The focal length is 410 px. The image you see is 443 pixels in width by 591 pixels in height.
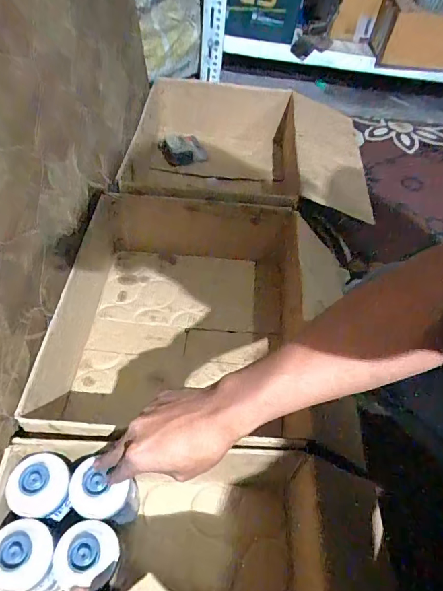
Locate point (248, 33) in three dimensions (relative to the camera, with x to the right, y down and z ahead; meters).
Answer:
(0.078, -0.749, 1.176)

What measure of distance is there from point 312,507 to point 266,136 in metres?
0.804

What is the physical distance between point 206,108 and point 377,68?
20.98 inches

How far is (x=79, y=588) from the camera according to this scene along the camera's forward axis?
398mm

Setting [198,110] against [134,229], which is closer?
[134,229]

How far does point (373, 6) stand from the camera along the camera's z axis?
1.185 m

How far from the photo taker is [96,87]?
2.426 feet

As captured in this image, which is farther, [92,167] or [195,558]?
[92,167]

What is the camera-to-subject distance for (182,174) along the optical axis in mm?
979

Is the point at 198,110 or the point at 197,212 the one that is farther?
the point at 198,110

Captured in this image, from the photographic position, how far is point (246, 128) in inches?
39.07

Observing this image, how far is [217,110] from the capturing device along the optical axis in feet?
3.180

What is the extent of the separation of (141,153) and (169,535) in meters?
0.791

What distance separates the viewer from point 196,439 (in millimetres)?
361

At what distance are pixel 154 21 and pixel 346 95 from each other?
0.580 m

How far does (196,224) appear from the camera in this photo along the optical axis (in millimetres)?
752

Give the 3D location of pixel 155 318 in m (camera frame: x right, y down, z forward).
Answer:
(-0.119, 0.042, 0.737)

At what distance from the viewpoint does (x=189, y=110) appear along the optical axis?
0.986 metres

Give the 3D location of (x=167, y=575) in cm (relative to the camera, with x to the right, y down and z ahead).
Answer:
(-6.6, 34.7, 51.0)

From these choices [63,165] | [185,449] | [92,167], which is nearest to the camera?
[185,449]

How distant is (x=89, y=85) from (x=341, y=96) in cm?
80.9

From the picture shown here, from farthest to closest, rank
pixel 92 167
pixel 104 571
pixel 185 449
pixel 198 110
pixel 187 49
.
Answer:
1. pixel 187 49
2. pixel 198 110
3. pixel 92 167
4. pixel 104 571
5. pixel 185 449

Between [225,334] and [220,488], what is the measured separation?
0.256 metres
